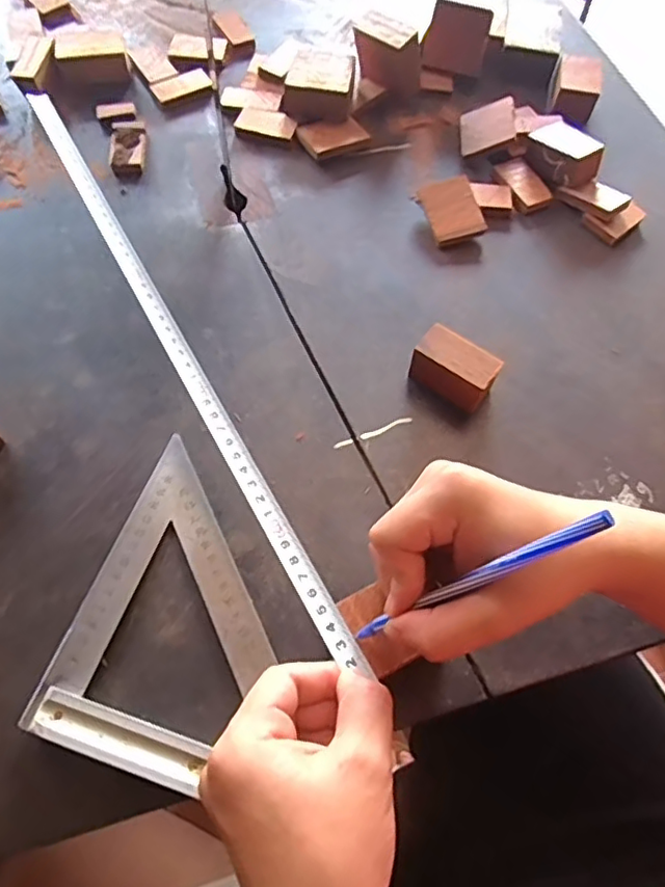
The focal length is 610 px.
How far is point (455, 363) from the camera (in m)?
0.413
